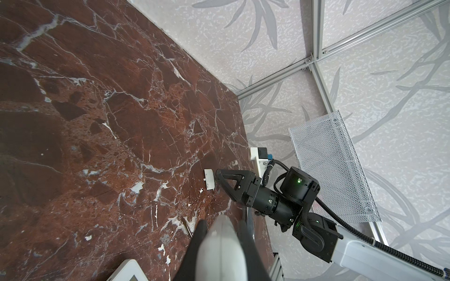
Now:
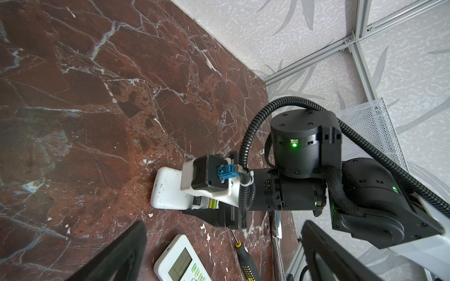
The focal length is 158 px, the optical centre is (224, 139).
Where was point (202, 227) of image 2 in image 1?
[161, 248]
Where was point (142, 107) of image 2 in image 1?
[88, 110]
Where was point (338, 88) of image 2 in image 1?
[302, 102]
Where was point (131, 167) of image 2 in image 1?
[65, 179]
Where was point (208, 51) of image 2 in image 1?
[176, 60]
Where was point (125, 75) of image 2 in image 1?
[67, 73]
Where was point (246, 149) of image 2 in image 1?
moved
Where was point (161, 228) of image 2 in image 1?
[103, 254]
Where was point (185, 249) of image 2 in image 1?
[133, 277]
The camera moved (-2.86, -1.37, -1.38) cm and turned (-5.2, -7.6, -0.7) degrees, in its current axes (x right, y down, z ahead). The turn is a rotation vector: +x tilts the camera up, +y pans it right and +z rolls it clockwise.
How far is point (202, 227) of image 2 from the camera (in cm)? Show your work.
Match in image 1: (161, 248)
Lens distortion: small, but non-square pixels can throw off triangulation
Depth by eye ~ 29.4 cm
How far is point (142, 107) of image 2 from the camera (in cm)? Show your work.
Match in image 1: (88, 110)
Lens distortion: small
Corrected for the turn = (88, 110) rotated by (5.2, 7.6, 0.7) degrees = (119, 97)
Parallax in x = 119 - 142 = -23 px
Pixels from centre = 119 - 224 = -105 px
Depth = (focal length * move right - pixels from centre * move ahead) / parallax = (158 * (-2.86) - (-105) * (-1.38)) / (-23) = (-451.88 - 144.9) / (-23) = -596.78 / (-23) = 25.9 cm
